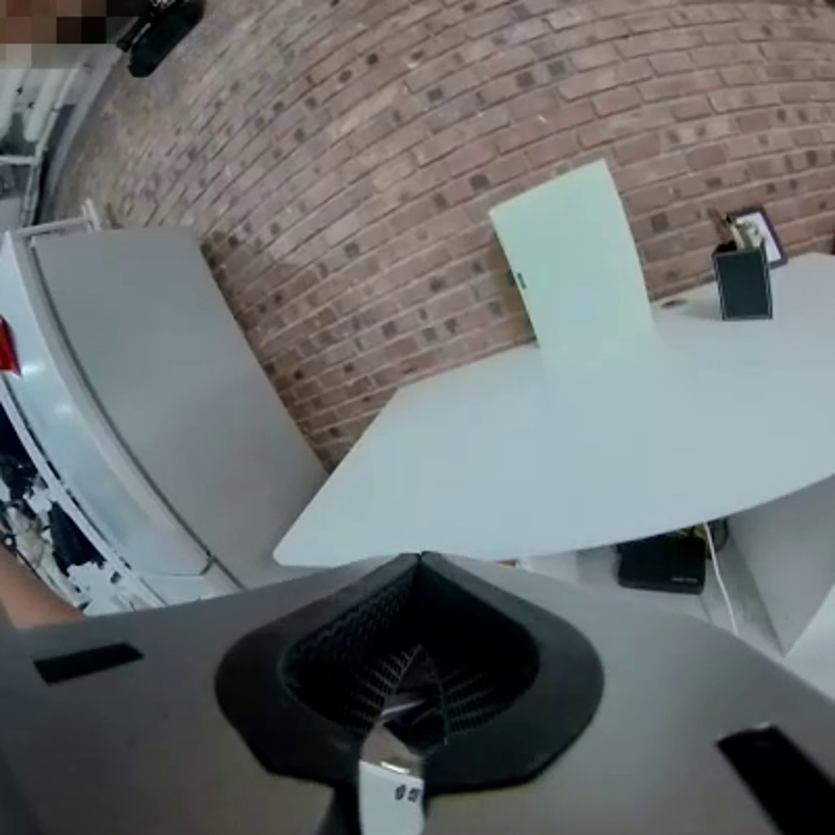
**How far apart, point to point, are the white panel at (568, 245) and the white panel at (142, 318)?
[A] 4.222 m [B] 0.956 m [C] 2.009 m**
[B]

